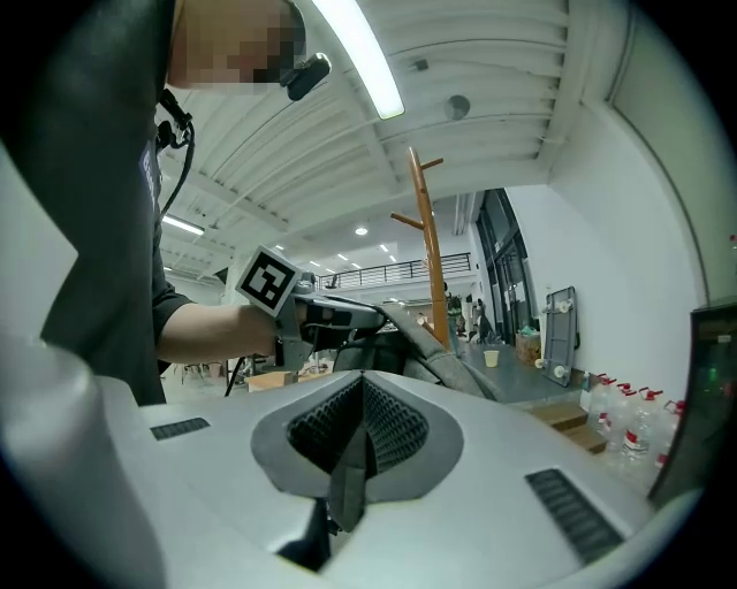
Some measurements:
pixel (483, 183) vs pixel (280, 220), which is further away Pixel (280, 220).
Estimate how far from the lens pixel (347, 203) is. (in feet) 7.3 feet.
For pixel (346, 180) and pixel (297, 310), which is farther from the camera? Pixel (346, 180).
Can you tell if pixel (336, 214) is more than 10 feet away from the camera? No.
Estimate depth: pixel (508, 258). (in feet) 12.1 feet.
In the actual world, pixel (508, 258) is how far from pixel (280, 220) in feet? 16.8 feet.
